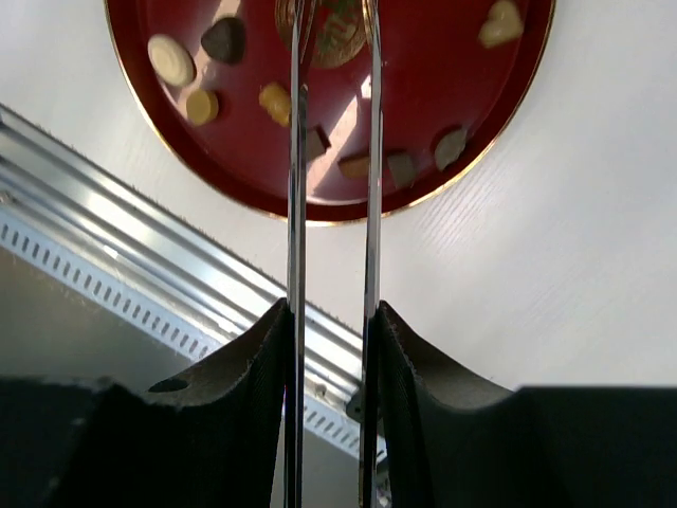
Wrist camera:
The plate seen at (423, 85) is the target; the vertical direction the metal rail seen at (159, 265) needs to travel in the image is up.
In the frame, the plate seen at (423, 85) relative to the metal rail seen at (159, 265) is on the right.
